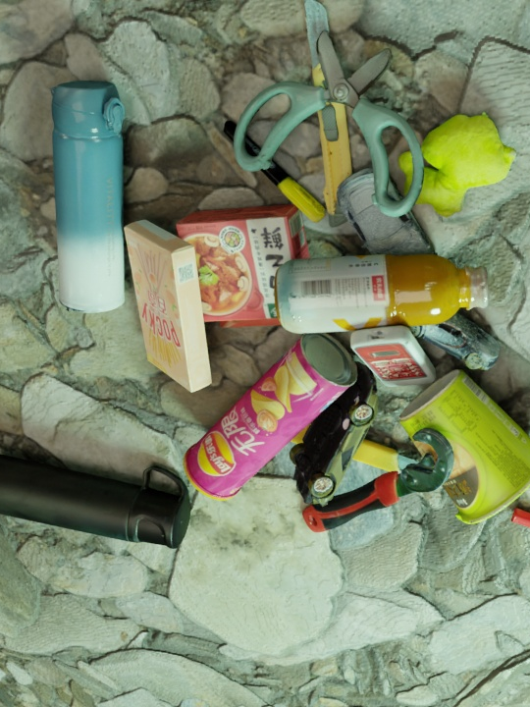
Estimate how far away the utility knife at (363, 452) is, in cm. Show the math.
Edges: (294, 438), (415, 463)
Physical span across the line of sight: about 13.3 cm
Span in pixels = sqrt((415 - 294)^2 + (463 - 438)^2) = 124 px
Focal length: about 900 px
Distance = focal length * physical span / span in pixels = 900 * 13.3 / 124 = 96.5 cm
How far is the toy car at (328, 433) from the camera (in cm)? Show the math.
Edges: (369, 369), (300, 493)
Physical span across the line of sight: about 14.5 cm
Span in pixels = sqrt((369 - 300)^2 + (493 - 369)^2) = 142 px
Distance = focal length * physical span / span in pixels = 900 * 14.5 / 142 = 91.9 cm
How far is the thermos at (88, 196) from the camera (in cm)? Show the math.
Edges: (88, 80), (88, 313)
Physical span across the line of sight: about 22.2 cm
Span in pixels = 313 - 80 = 233 px
Distance = focal length * physical span / span in pixels = 900 * 22.2 / 233 = 85.8 cm
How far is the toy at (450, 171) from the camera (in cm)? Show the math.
Edges: (405, 187), (494, 122)
Physical span across the line of sight: about 9.7 cm
Span in pixels = sqrt((494 - 405)^2 + (187 - 122)^2) = 110 px
Distance = focal length * physical span / span in pixels = 900 * 9.7 / 110 = 79.4 cm
